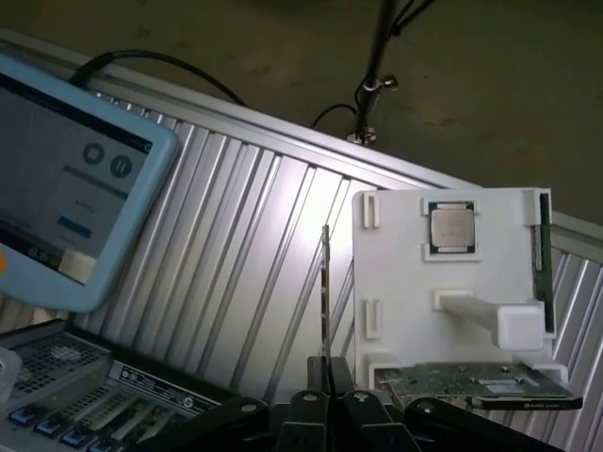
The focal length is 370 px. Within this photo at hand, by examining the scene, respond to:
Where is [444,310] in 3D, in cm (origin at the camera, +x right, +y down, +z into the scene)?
(14.7, 8.2, 37.8)

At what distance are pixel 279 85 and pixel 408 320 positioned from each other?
43.91 inches

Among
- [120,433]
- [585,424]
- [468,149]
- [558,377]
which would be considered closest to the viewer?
[120,433]

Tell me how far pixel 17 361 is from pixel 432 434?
31.2 centimetres

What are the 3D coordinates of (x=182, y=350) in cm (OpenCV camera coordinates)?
(-12.9, 13.1, 40.2)

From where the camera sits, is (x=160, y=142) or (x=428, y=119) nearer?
(x=160, y=142)

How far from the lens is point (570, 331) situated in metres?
0.379

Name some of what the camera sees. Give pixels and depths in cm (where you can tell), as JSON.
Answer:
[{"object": "green card", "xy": [471, 381], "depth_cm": 32.6}, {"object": "white holder", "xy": [405, 283], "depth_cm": 38.4}, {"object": "processor chip", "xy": [451, 227], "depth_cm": 37.2}, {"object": "ram", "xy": [325, 293]}, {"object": "blue-framed tablet", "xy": [66, 188], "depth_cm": 39.0}]

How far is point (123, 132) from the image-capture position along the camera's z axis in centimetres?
38.6

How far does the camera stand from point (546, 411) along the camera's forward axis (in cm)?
37.8

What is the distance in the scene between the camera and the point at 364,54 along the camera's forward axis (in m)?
1.293

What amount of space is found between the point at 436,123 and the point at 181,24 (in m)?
0.981

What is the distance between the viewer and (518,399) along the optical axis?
0.302 m

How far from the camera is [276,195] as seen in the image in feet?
1.336

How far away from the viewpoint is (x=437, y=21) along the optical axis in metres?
1.291

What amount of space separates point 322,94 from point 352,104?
11.1 cm

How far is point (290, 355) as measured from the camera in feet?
1.304
